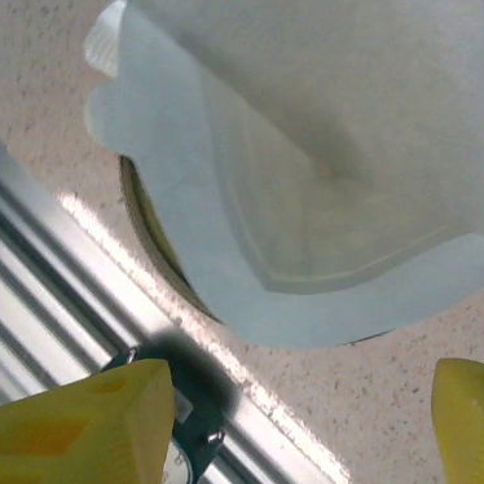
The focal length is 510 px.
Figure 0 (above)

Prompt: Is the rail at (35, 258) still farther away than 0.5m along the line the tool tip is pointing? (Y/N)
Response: N

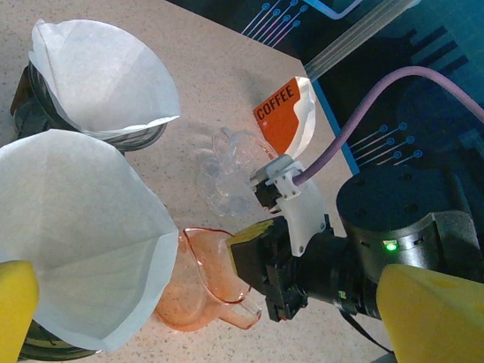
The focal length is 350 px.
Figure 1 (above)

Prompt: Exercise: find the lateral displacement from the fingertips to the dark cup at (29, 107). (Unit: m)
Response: 0.146 left

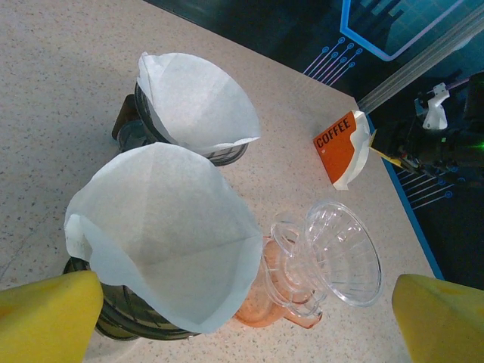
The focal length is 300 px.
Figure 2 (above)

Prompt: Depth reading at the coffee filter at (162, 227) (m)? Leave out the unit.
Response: 0.206

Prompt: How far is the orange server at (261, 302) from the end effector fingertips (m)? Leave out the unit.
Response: 0.318

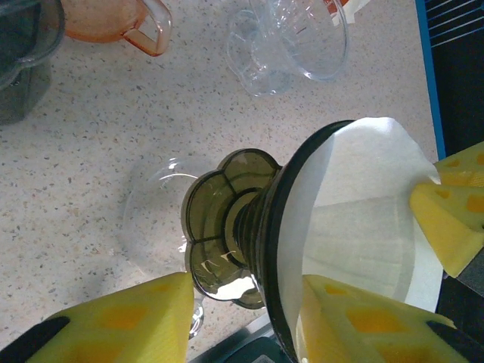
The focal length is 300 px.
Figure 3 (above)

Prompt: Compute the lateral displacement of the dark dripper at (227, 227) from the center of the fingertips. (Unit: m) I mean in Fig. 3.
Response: 0.011 left

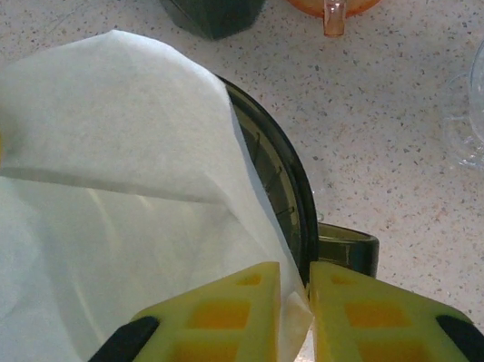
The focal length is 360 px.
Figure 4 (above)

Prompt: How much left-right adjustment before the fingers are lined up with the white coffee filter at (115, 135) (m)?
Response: 0.057 left

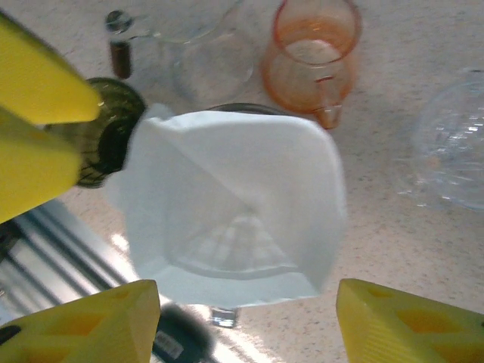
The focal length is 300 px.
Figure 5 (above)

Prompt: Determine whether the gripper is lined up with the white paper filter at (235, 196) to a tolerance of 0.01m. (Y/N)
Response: N

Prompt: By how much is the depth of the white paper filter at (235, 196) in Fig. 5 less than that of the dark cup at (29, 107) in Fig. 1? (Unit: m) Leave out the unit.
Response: 0.079

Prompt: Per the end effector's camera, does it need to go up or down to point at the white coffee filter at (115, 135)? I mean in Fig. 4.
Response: up

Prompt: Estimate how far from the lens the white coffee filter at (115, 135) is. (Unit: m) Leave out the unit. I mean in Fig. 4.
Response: 0.113

